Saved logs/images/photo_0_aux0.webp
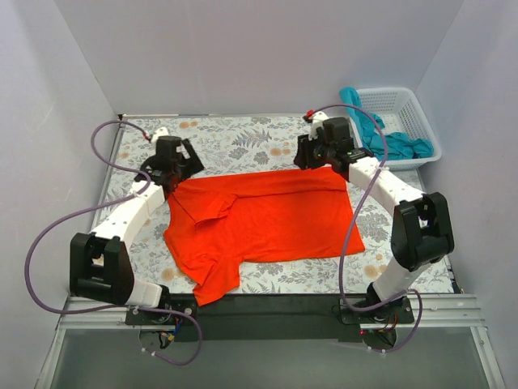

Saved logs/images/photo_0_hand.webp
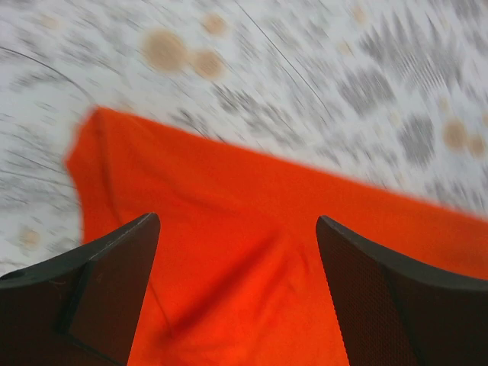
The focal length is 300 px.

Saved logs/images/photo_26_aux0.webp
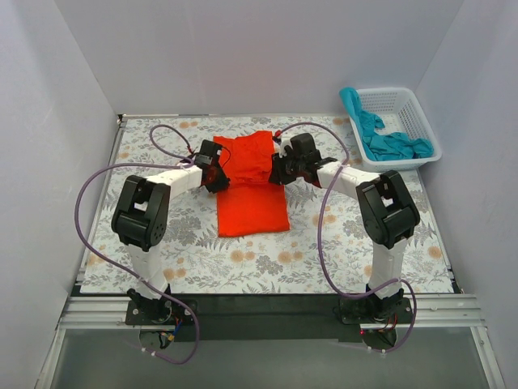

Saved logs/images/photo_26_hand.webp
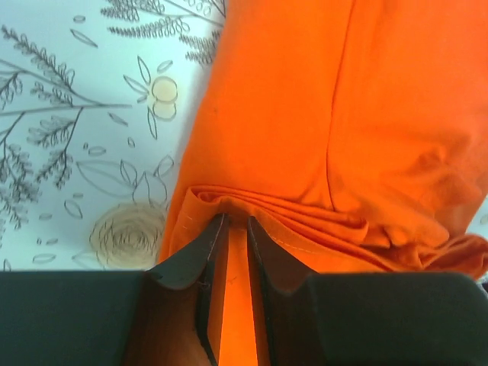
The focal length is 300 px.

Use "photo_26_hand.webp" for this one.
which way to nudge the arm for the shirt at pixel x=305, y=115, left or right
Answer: Right
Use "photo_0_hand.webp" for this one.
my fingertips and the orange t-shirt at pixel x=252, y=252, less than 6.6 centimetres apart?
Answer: No
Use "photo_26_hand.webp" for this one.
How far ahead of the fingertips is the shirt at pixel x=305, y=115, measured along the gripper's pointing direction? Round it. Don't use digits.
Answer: Three centimetres
